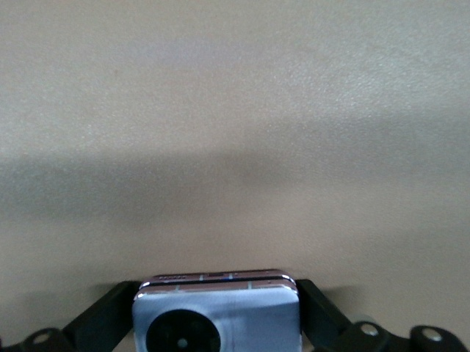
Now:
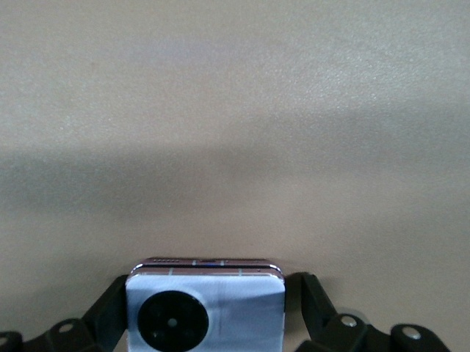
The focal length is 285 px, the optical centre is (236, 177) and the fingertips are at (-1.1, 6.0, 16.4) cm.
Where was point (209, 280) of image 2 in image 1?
[217, 295]
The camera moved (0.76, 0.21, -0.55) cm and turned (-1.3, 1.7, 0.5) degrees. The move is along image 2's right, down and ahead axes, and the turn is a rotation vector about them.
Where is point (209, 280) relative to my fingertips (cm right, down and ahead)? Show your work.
Match in image 1: (217, 295)
Lens distortion: small
With the camera's turn undone = (217, 295) rotated by (1.3, -1.7, -0.5) degrees = (210, 288)
Parallax in y = 288 − 280 = 8 px, too small to triangulate
Estimated depth ≈ 12.5 cm
Right of the camera = (x − centre x) × depth / focal length = (209 − 236) × 12.5 / 285 = -1.2 cm
Down from the camera = (y − centre y) × depth / focal length = (280 − 177) × 12.5 / 285 = 4.5 cm
Offset = (right, down, depth) − fingertips = (-1.2, 4.5, 12.5) − (-1.1, 6.0, 16.4) = (-0.1, -1.5, -3.9) cm
If I closed now, would that point be between the fingertips? no
